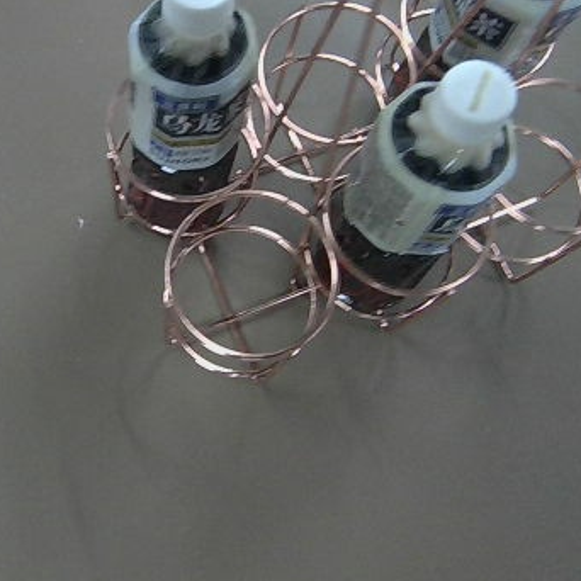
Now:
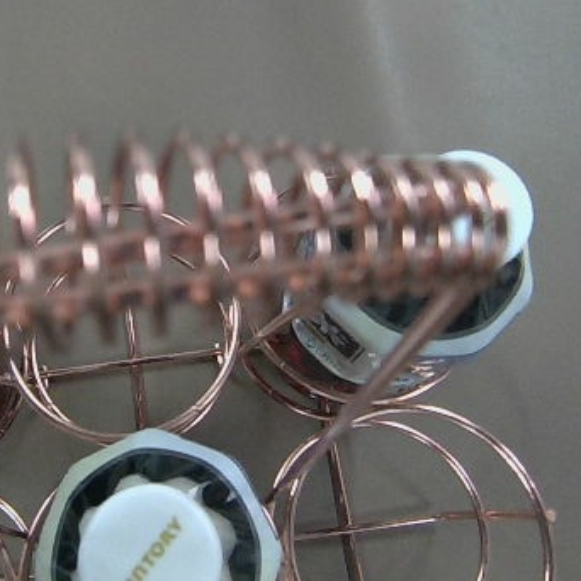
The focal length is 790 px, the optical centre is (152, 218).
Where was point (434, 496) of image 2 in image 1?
[532, 189]
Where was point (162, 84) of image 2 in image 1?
out of view
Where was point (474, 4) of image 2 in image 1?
out of view
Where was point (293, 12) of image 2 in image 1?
out of view
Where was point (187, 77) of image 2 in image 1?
out of view
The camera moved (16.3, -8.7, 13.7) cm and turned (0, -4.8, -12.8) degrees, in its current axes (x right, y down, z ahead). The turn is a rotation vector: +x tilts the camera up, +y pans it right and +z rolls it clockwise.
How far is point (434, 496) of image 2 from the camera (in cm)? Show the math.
Same point in image 1: (532, 189)
Lens distortion: small
With the camera's turn undone = (532, 189) rotated by (0, 4.8, 12.8) degrees = (613, 284)
Disparity in y = 284 - 496 = -212 px
Pixels from centre = 284 - 218 = 66 px
Depth = (focal length * move down - pixels from centre * move ahead) / disparity = (790 * (-8.7) - 66 * 13.7) / (-212) = (-6873 - 904.2) / (-212) = -7777.2 / (-212) = 36.7 cm
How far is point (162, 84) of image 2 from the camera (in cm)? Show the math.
Same point in image 1: out of view, so can't triangulate
Depth by eye ≈ 44.3 cm
